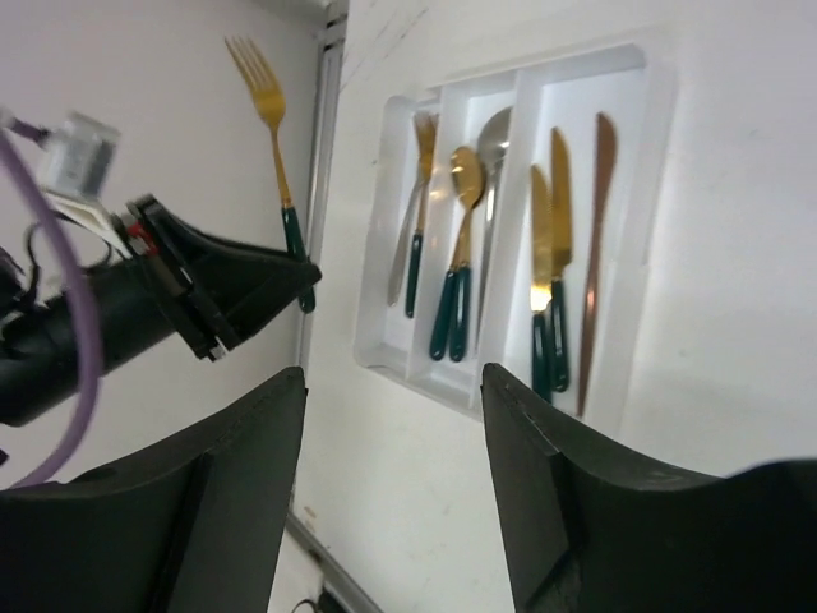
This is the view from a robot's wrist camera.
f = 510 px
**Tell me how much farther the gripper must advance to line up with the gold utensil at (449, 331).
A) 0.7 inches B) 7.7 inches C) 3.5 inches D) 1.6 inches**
B) 7.7 inches

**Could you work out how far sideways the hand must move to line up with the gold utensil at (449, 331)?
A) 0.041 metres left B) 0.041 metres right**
B) 0.041 metres right

